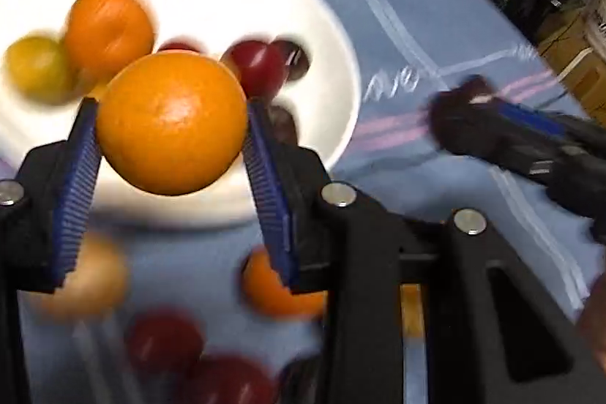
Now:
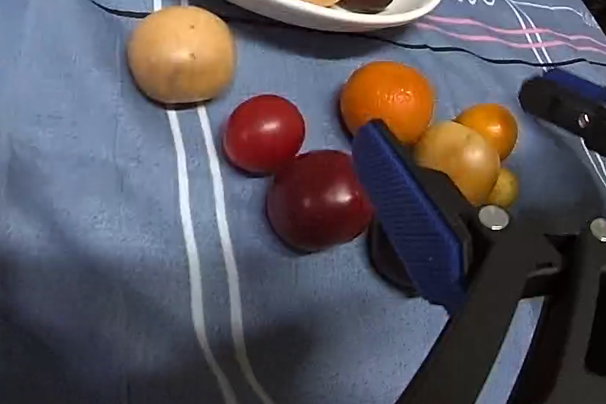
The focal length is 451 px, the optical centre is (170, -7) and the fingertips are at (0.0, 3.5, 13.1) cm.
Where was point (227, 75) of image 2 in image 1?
[121, 295]
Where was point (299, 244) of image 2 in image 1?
out of view
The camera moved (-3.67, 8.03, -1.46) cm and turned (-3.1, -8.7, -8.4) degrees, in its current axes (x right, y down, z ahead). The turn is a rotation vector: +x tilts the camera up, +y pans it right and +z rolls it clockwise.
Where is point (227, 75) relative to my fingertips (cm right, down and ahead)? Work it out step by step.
Same point in image 1: (121, 295)
Lens distortion: too large to triangulate
Depth ≈ 18.1 cm
Right of the camera ≈ 2.4 cm
Down from the camera ≈ 3.4 cm
Offset = (right, down, depth) - fingertips = (2.4, 3.4, 18.1) - (0.0, 3.5, 13.1) = (2.4, -0.1, 5.0) cm
Would closing now pinch that exact spot? no
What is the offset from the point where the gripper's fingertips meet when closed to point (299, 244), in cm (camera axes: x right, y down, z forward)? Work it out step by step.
Same point in image 1: out of view, so can't triangulate
Depth ≈ 13.5 cm
Right of the camera ≈ 4.5 cm
Down from the camera ≈ 8.8 cm
Offset = (right, down, depth) - fingertips = (4.5, 8.8, 13.5) - (0.0, 3.5, 13.1) = (4.5, 5.3, 0.4) cm
Would closing now pinch that exact spot? no
